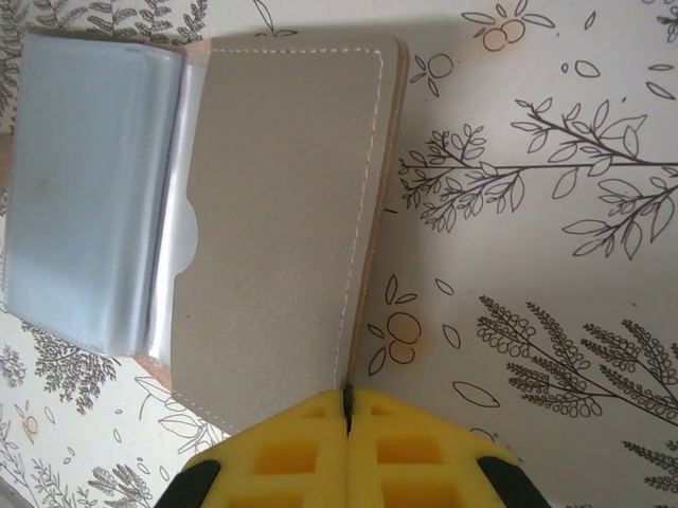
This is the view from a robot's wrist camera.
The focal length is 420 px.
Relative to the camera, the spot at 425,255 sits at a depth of 0.102 m.
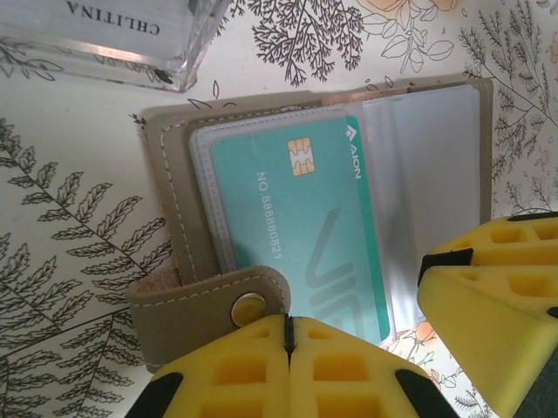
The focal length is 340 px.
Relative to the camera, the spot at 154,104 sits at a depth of 0.091 m.
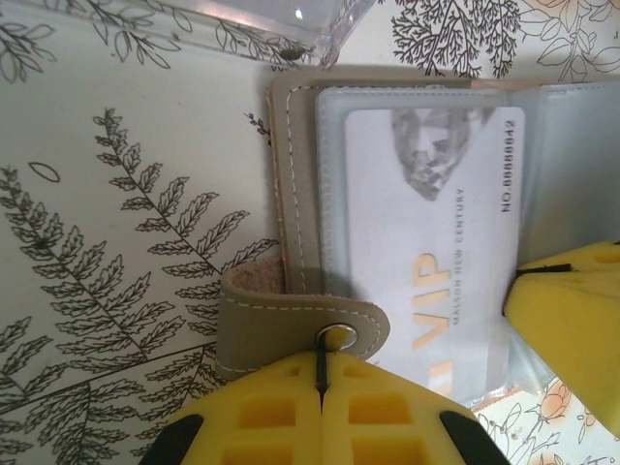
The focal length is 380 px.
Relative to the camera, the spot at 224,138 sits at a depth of 0.081 m.
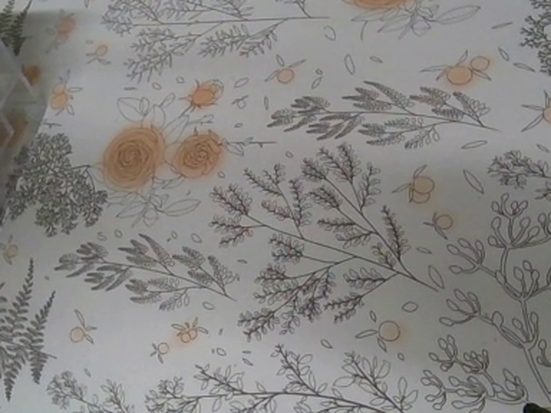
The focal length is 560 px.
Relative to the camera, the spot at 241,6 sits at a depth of 0.338 m.
